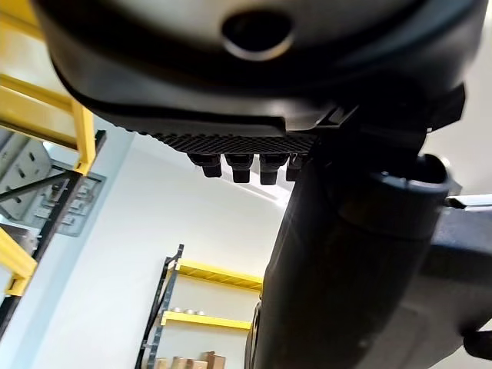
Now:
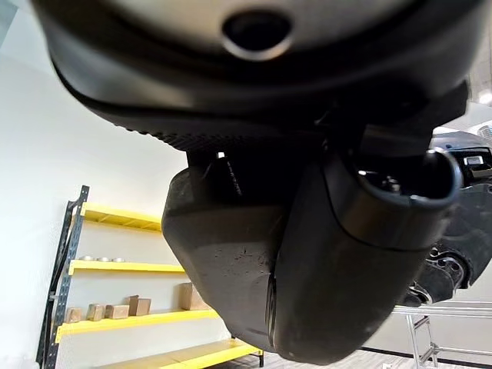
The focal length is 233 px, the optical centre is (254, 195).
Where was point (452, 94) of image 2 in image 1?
on the gripper
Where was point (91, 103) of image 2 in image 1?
on the gripper
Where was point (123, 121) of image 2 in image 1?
on the gripper
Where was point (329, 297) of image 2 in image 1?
on the gripper
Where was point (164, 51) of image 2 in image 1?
on the gripper
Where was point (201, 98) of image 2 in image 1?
on the gripper
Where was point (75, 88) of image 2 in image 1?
on the gripper
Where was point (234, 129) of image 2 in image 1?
on the gripper
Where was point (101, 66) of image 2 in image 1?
on the gripper
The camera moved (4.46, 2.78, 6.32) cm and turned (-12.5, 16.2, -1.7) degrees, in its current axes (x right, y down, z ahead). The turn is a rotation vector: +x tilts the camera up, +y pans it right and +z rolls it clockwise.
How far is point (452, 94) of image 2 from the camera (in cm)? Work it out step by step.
In image 1: it moves with the camera, so can't triangulate
Depth ≈ 5.3 cm
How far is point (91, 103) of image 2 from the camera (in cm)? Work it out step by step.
In image 1: it moves with the camera, so can't triangulate
Depth ≈ 6.2 cm
